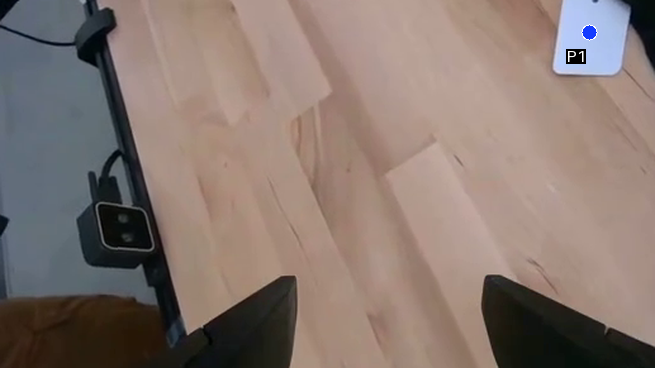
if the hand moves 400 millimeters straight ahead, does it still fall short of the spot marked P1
No.

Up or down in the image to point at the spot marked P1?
Up.

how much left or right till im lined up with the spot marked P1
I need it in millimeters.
123 millimeters right.

